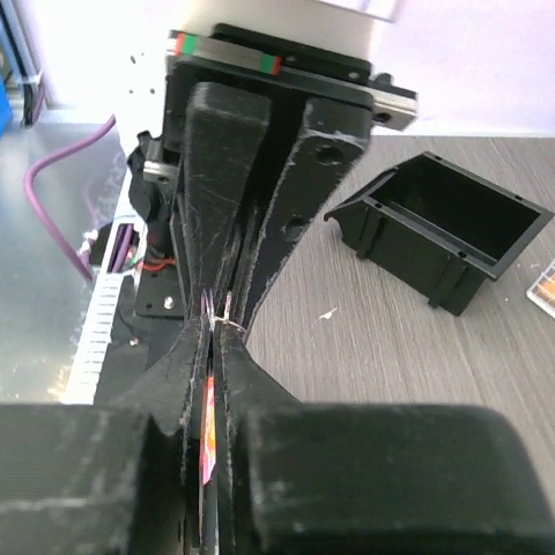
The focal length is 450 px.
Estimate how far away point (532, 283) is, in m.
0.471
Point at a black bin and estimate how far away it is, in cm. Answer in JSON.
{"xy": [448, 226], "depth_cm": 51.6}
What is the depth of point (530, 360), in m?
0.415
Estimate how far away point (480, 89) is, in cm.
64.1
